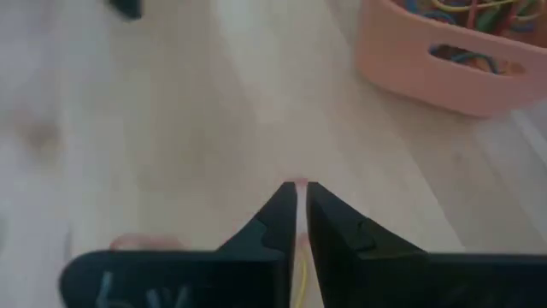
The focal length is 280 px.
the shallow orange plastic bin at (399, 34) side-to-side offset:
Right: 6 centimetres.
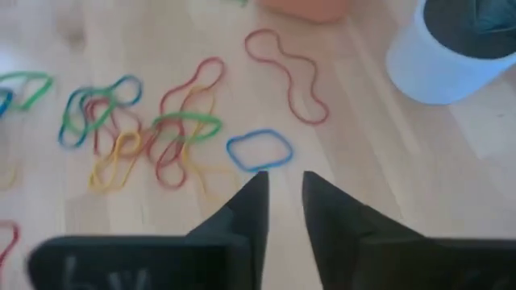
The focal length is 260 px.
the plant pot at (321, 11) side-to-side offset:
Right: 6 centimetres.
